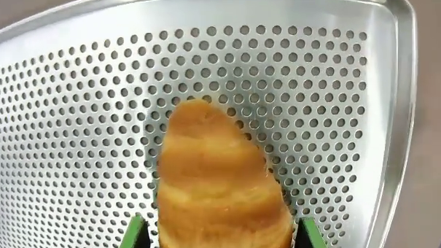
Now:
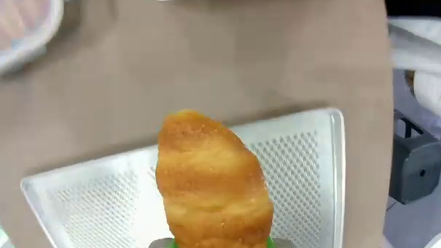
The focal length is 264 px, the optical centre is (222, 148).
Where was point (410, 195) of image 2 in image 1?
hidden
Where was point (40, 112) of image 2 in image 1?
out of view
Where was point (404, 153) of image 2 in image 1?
hidden
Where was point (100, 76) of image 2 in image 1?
out of view
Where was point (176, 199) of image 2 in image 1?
moved
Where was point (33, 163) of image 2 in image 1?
out of view
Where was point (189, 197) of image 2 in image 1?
moved
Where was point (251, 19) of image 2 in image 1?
out of view
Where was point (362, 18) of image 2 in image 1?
out of view
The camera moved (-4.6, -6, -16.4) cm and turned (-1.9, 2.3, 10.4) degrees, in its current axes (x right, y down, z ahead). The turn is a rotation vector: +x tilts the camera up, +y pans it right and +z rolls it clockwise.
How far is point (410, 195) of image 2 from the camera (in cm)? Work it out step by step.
In image 1: hidden, so can't triangulate
Estimated depth ~ 91.0 cm
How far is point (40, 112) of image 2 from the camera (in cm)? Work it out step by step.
In image 1: out of view, so can't triangulate
Estimated depth ~ 25.7 cm
